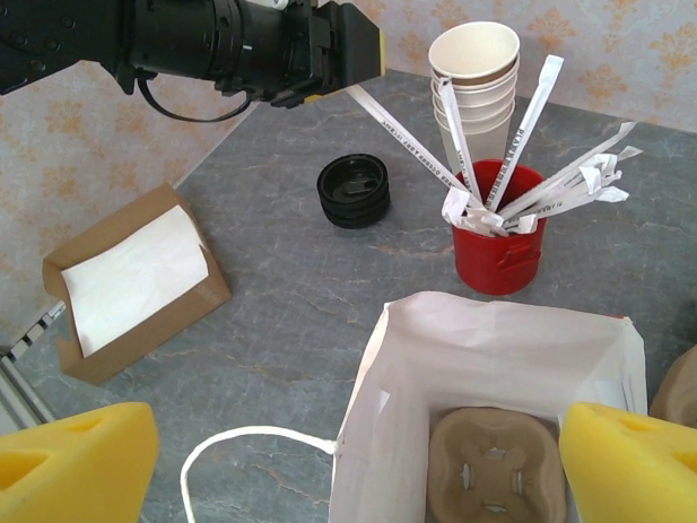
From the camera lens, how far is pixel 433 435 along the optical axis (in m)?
0.388

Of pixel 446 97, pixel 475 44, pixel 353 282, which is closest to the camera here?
pixel 446 97

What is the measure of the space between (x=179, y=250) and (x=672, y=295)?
60.4cm

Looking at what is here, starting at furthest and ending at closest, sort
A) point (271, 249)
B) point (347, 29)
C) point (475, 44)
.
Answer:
1. point (271, 249)
2. point (475, 44)
3. point (347, 29)

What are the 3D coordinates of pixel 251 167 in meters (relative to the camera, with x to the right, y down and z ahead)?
(-0.154, -0.149, 0.703)

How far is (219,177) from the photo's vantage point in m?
0.712

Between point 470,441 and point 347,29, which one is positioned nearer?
point 347,29

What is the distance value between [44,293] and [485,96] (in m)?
0.713

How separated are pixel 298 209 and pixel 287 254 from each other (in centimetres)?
7.6

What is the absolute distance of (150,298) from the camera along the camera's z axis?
598 mm

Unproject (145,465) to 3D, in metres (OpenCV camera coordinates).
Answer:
(-0.042, 0.042, 0.091)

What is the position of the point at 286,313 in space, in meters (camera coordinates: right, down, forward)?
(-0.076, 0.064, 0.545)

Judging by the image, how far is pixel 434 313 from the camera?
221 millimetres

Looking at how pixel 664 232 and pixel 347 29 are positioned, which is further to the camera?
pixel 664 232

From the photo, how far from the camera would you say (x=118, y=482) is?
0.082 metres

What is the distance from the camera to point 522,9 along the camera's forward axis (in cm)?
54.2

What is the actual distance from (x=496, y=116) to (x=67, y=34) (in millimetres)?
377

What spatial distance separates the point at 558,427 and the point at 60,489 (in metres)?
0.389

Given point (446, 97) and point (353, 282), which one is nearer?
point (446, 97)

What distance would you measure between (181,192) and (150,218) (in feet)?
0.228

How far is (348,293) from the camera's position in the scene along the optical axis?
53.5 cm

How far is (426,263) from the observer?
1.733 ft

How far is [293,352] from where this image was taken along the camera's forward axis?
20.24 inches
